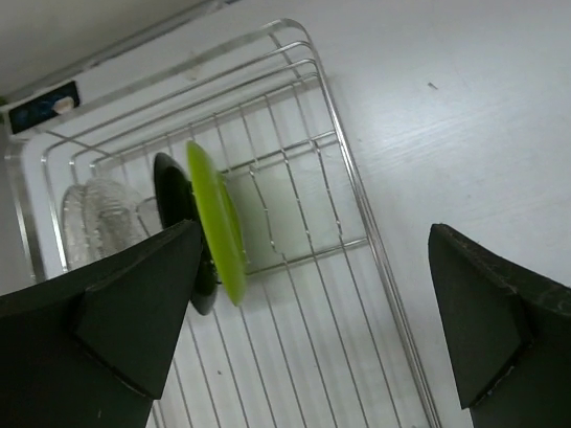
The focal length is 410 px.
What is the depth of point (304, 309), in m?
0.424
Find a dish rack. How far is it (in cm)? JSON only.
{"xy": [315, 355], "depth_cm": 42.1}
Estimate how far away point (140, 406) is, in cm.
10.5
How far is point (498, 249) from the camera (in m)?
0.387
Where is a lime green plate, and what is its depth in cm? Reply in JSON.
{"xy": [217, 212], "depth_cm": 30.8}
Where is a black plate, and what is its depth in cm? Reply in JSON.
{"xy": [175, 202], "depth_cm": 32.7}
